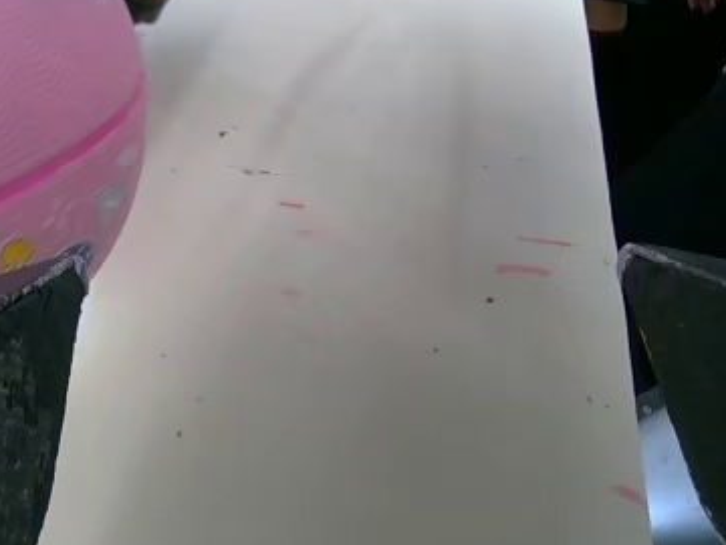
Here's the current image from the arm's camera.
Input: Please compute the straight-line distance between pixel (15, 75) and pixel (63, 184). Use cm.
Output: 2.9 cm
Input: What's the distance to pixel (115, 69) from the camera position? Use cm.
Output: 20.9 cm
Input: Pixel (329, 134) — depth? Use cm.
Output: 39.3 cm
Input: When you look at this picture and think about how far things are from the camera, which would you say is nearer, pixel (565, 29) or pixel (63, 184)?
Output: pixel (63, 184)
